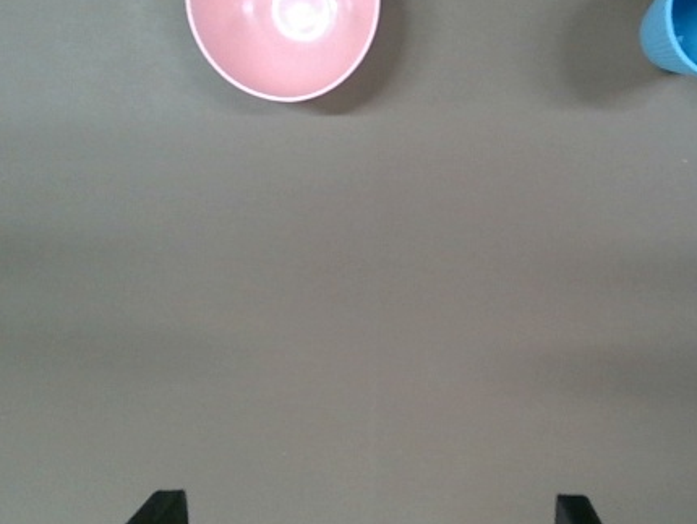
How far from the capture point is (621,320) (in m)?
0.498

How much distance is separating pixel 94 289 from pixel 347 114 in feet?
0.889

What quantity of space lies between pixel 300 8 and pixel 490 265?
247 millimetres

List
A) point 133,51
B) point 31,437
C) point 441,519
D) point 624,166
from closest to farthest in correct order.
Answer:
point 624,166 → point 133,51 → point 441,519 → point 31,437

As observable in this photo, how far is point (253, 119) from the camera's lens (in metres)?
0.518

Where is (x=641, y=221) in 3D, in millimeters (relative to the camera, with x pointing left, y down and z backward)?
(-234, -33, -480)

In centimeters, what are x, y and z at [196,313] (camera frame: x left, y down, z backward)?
(13.0, 4.5, -56.2)

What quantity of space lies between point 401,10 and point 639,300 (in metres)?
0.299

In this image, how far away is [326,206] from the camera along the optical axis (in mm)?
522

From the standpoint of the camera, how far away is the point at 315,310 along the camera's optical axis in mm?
542

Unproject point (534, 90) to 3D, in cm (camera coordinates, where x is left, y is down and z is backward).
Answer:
(-14.3, -13.3, -47.4)

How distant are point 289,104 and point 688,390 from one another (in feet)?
1.337

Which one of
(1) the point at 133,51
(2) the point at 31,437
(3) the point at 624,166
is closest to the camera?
(3) the point at 624,166

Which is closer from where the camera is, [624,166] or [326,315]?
[624,166]

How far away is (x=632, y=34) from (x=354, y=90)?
0.710ft

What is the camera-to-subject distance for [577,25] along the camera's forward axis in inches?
18.09

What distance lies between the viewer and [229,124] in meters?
0.522

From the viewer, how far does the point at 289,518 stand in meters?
0.591

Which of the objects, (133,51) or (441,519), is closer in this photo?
(133,51)

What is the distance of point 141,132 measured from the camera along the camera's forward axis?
536mm

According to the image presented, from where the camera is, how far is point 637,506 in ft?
1.739

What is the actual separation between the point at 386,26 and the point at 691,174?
26.4 centimetres

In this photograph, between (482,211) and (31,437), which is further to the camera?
(31,437)
